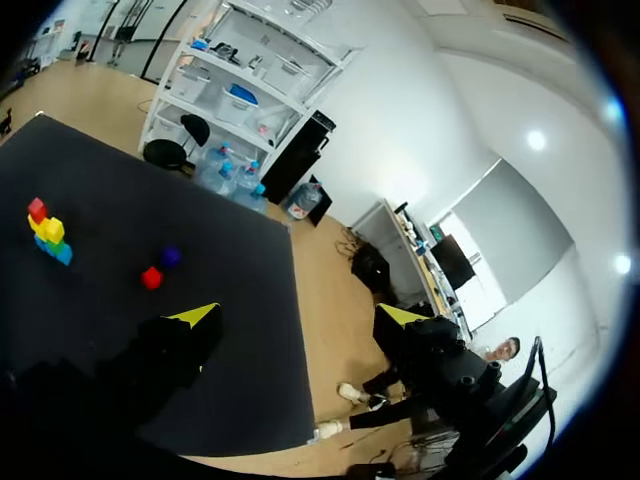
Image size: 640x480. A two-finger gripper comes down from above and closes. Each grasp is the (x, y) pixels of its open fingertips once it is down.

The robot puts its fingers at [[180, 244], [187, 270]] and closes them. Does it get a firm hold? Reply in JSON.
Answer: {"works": false, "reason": "misses"}

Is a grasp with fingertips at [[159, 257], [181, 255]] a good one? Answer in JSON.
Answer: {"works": true}

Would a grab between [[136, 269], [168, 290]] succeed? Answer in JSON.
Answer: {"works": true}

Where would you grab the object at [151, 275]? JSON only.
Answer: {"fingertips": [[144, 271], [160, 291]]}

